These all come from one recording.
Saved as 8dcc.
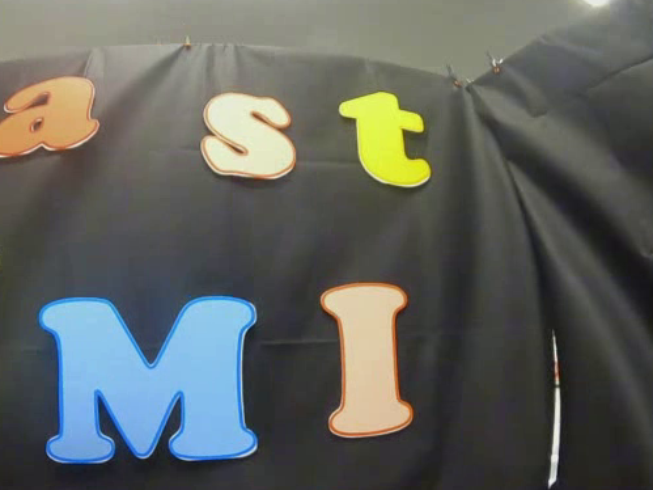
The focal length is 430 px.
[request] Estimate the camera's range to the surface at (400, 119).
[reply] From the lens, the surface at (400, 119) is about 0.920 m away.
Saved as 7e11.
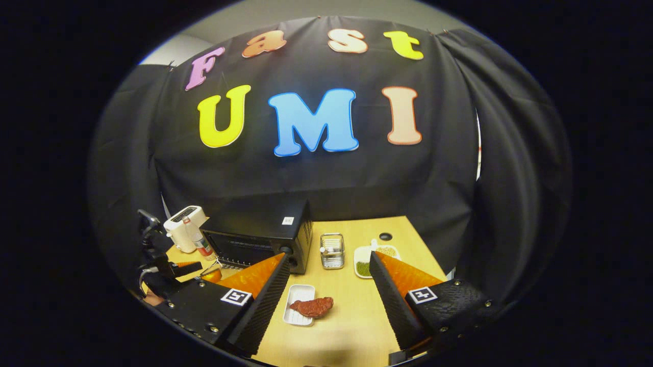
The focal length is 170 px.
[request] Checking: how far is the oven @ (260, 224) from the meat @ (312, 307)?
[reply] A straight line from the oven @ (260, 224) to the meat @ (312, 307) would be 0.293 m long.
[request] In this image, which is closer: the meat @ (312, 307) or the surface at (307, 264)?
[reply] Looking at the meat @ (312, 307) and the surface at (307, 264), the camera sits closer to the meat @ (312, 307).
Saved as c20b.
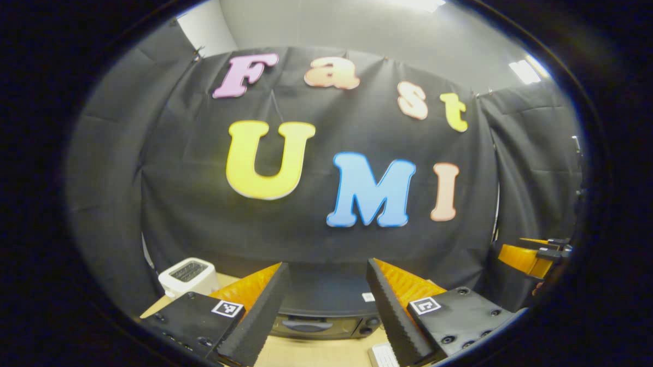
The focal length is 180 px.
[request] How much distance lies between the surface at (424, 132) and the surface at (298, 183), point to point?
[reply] The distance separating the surface at (424, 132) and the surface at (298, 183) is roughly 0.668 m.
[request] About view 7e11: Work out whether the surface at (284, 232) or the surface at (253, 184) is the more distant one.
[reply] Of the surface at (284, 232) and the surface at (253, 184), the more distant from the viewpoint is the surface at (253, 184).
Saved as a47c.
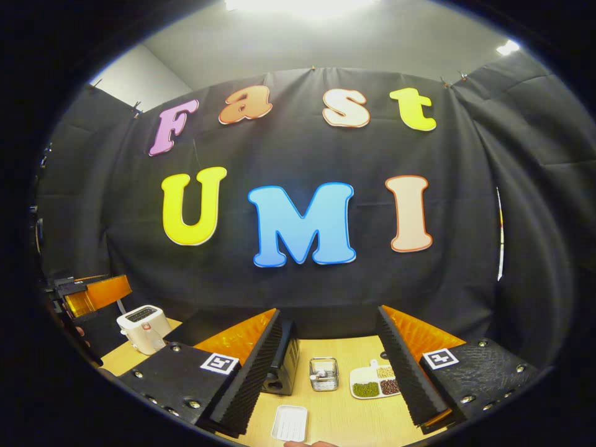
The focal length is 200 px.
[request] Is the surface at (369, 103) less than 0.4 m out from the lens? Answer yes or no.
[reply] no
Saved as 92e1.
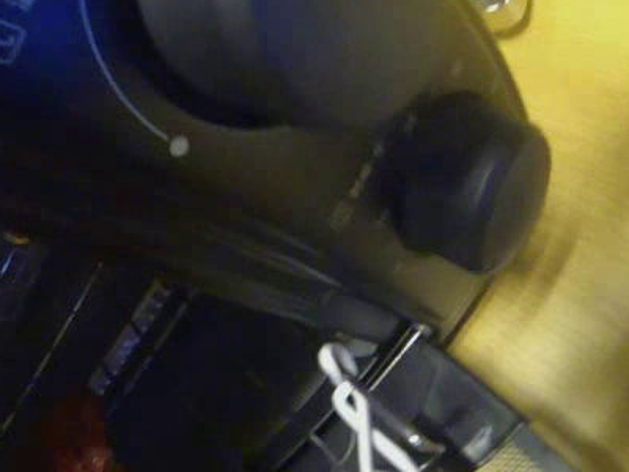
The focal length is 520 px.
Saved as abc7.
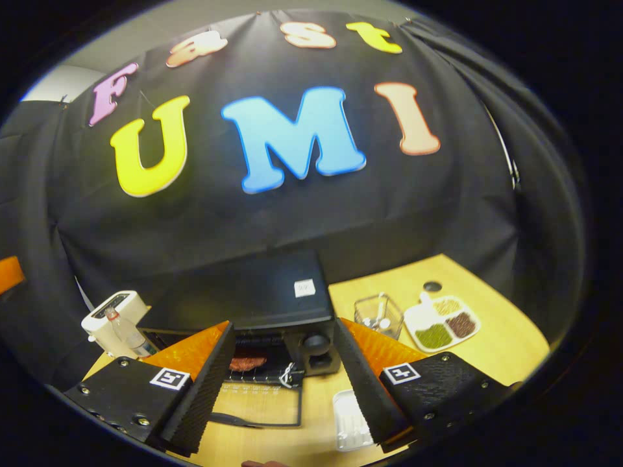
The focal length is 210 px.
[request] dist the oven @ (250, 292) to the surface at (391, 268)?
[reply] distance from the oven @ (250, 292) to the surface at (391, 268) is roughly 0.466 m
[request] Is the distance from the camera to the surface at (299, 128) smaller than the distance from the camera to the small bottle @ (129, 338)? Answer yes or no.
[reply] no
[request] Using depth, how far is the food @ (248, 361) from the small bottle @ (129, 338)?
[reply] distance from the food @ (248, 361) to the small bottle @ (129, 338) is roughly 0.264 m
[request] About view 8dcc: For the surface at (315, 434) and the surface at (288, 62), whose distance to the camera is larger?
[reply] For the surface at (315, 434) versus the surface at (288, 62), the deeper object is the surface at (288, 62).
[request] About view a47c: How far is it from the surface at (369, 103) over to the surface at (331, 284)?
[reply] As the crow flies, the surface at (369, 103) to the surface at (331, 284) is 0.788 m.
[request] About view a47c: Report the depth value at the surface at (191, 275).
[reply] The surface at (191, 275) sits 0.662 m from the camera.
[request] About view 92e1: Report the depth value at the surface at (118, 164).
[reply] From where the picture was taken, the surface at (118, 164) is about 0.051 m away.
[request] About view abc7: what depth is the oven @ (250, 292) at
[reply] The camera is separated from the oven @ (250, 292) by 0.316 m.
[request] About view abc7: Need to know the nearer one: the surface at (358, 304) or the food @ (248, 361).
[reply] The surface at (358, 304) and the food @ (248, 361) differ in depth, and the closer of them is the food @ (248, 361).
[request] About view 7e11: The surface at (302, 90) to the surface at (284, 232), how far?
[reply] The surface at (302, 90) and the surface at (284, 232) sit about 0.587 m from each other.
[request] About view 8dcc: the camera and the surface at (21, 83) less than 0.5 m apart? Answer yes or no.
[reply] no
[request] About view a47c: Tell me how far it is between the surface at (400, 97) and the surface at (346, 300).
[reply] A straight line from the surface at (400, 97) to the surface at (346, 300) would be 0.949 m long.
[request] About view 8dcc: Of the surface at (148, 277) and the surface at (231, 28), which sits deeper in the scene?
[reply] Between the surface at (148, 277) and the surface at (231, 28), the greater distance from the camera belongs to the surface at (231, 28).
